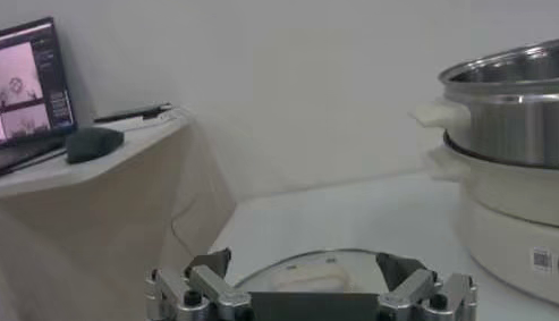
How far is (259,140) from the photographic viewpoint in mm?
790

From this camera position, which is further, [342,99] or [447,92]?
[342,99]

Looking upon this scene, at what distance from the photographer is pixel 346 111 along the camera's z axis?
2.413 ft

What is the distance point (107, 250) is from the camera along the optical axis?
942 mm

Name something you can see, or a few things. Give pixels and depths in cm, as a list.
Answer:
- cover (268, 279): 52.3 cm

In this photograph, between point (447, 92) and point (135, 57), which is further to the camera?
point (135, 57)

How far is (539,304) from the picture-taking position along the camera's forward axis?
36.1cm

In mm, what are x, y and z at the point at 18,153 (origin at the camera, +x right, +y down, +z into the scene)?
(-501, -13, 726)

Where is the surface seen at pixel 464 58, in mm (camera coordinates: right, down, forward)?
(336, -185, 665)

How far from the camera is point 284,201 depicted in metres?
0.762

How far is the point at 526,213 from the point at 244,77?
0.561 metres

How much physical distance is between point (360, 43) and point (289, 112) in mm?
189

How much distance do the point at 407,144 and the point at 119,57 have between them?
2.047 feet

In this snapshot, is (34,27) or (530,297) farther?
(34,27)

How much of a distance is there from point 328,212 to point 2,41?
790 millimetres

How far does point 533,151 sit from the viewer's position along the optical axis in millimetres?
304

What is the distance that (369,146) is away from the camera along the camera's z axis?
0.748 meters

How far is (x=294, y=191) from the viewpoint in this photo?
79.7cm
